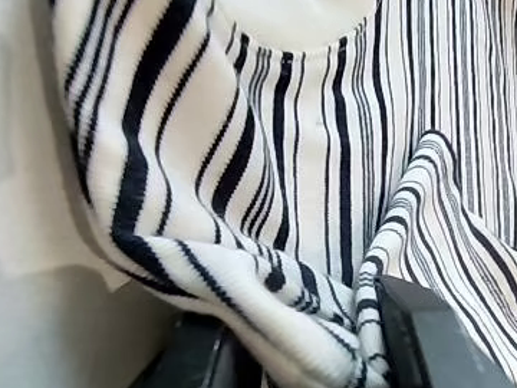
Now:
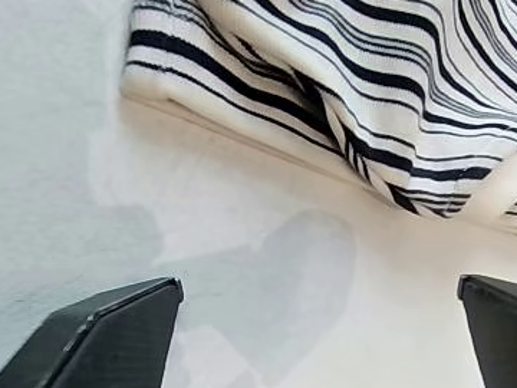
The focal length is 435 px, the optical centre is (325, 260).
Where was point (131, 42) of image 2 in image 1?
moved
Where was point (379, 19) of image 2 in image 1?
moved
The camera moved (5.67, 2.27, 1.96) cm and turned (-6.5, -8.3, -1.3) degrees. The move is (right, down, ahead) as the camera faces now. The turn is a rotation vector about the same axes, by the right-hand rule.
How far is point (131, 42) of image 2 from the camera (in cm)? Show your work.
In image 1: it moved, so can't triangulate
Depth by eye ≈ 10.1 cm
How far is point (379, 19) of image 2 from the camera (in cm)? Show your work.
In image 1: it moved, so can't triangulate
Depth by eye ≈ 13.0 cm
